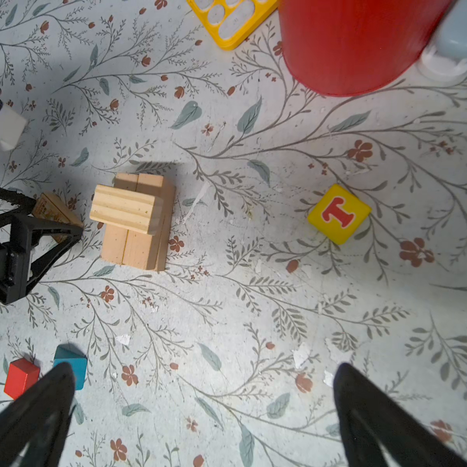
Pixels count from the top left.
1. Would it be correct to say the red cube at pixel (x=21, y=370) sits farther from the lens than the yellow cube at pixel (x=341, y=211)?
A) no
B) yes
B)
2. Making a collage where they overlap and the real depth order is kept, which of the red cube at pixel (x=21, y=370) or the yellow cube at pixel (x=341, y=211) goes in front?
A) the yellow cube
B) the red cube
A)
3. Which vertical rule-of-thirds line is the red cube at pixel (x=21, y=370) nearer to: right or left?
A) left
B) right
A)
4. If the yellow calculator were spun around to face directly toward the red cube at pixel (x=21, y=370), which side of the picture would it be facing, right or left?
A) left
B) right
A)
5. Turning the image 90 degrees counterclockwise, in which half would the yellow cube at pixel (x=341, y=211) land, top or bottom?
A) bottom
B) top
B)
6. If the camera panned left, would the yellow cube at pixel (x=341, y=211)'s distance from the centre of the view grow?
A) no
B) yes
B)
